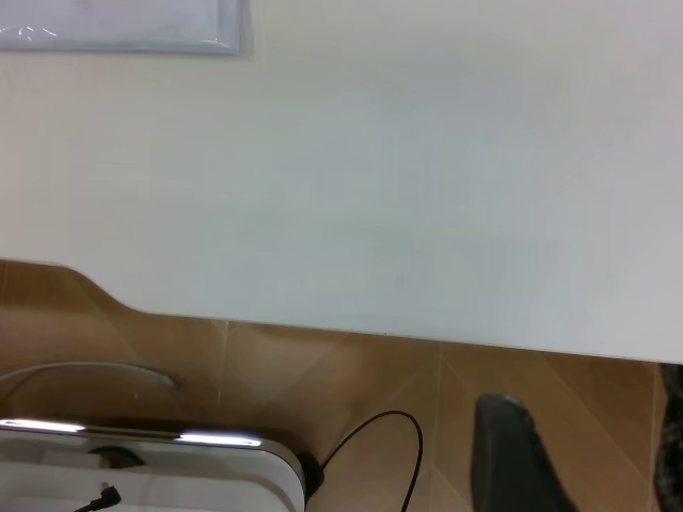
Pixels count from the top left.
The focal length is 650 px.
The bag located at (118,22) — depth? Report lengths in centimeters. 42.7 cm
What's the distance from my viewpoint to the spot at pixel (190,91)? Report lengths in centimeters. 42.6 cm
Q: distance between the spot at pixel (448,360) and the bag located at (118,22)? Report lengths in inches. 32.3 in
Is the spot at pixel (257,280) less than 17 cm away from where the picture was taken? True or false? false
